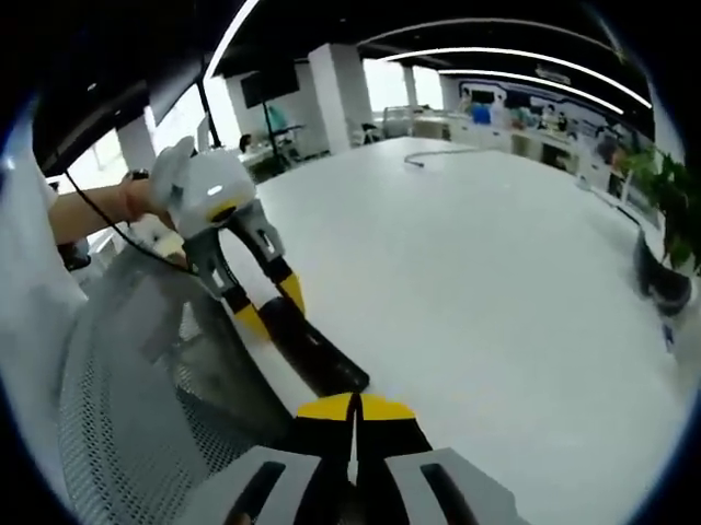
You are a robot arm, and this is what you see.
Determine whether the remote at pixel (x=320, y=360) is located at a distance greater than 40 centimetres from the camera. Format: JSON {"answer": false}
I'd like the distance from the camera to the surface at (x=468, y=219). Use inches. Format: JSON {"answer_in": 13.8}
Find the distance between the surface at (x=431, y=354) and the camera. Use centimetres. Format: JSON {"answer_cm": 19.4}
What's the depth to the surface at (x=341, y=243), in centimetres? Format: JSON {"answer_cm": 35.2}
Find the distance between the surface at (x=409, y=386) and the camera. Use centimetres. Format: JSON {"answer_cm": 17.5}
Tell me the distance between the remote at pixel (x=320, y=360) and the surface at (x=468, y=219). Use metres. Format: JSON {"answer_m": 0.328}
